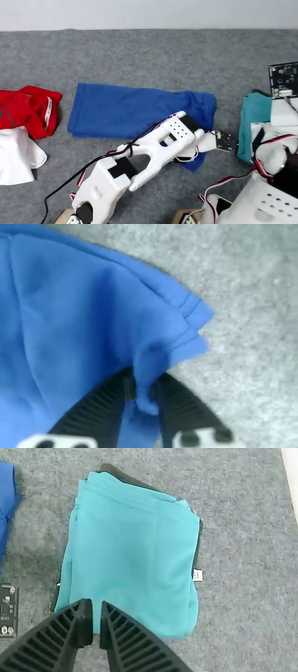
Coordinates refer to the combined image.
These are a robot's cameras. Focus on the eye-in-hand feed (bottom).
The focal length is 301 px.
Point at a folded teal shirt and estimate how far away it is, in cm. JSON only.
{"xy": [134, 560], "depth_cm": 32.8}
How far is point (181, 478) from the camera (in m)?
0.423
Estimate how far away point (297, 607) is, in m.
0.442
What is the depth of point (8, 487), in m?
0.312
